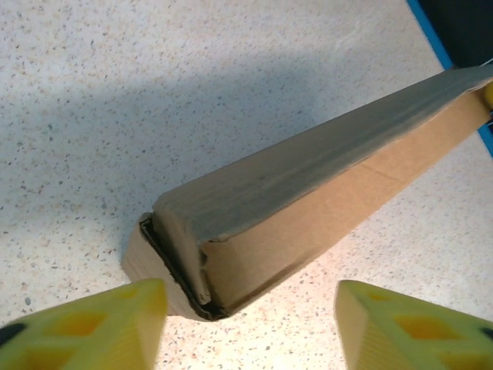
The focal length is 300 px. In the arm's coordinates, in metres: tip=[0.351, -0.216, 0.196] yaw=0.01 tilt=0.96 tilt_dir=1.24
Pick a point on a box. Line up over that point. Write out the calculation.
Box: at (223, 237)
Going straight down, the gripper lands at: (237, 296)
Gap right in the picture ≈ -0.010 m
Gap up in the picture ≈ 0.016 m
Picture right, in the arm's axes = (cos(yaw), sin(yaw)) = (cos(0.01), sin(0.01)) = (1.000, 0.010)
Picture up, in the arm's axes = (-sin(yaw), cos(yaw)) = (-0.010, 1.000)
Move = gap right · picture right + gap up · picture up = -0.010 · (1.000, 0.010) + 0.016 · (-0.010, 1.000) = (-0.010, 0.016) m
Target = tip + move = (0.351, -0.216) + (-0.010, 0.016) = (0.341, -0.200) m
Length of the move = √((-0.010)² + 0.016²) = 0.019 m
Already lined up (within 0.02 m)? 0.019 < 0.02, so yes
